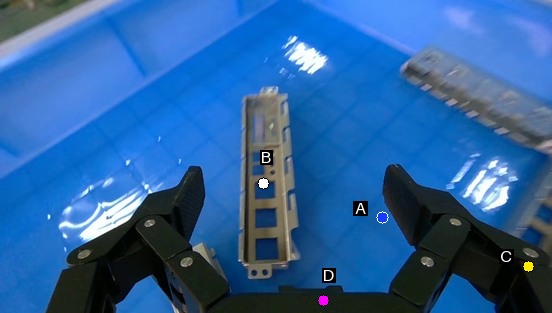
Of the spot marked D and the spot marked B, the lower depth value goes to the spot marked D.
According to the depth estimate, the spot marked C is 8.5cm from the camera.
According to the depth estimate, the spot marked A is 22.1cm from the camera.
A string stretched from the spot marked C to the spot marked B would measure 16.3cm.
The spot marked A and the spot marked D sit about 16.6cm from each other.
